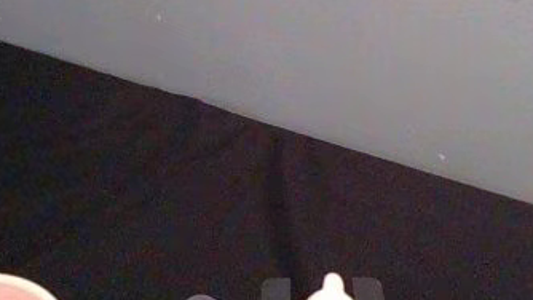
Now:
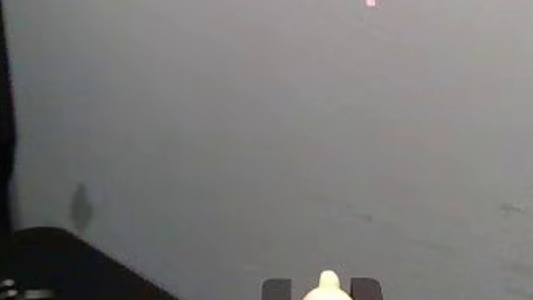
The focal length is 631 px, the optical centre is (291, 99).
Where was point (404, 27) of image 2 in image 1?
out of view
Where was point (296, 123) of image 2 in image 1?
out of view
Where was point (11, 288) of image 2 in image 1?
out of view
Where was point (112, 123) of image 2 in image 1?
out of view
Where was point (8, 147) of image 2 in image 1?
out of view
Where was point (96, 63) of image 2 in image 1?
out of view
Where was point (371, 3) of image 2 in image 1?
out of view
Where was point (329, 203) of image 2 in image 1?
out of view
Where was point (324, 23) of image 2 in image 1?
out of view
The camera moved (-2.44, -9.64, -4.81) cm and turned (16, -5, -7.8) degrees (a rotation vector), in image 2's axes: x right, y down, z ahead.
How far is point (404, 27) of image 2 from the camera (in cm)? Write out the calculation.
Match in image 1: out of view, so can't triangulate
Depth ≈ 48.5 cm
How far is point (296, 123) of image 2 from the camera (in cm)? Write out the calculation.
Match in image 1: out of view, so can't triangulate
Depth ≈ 57.5 cm
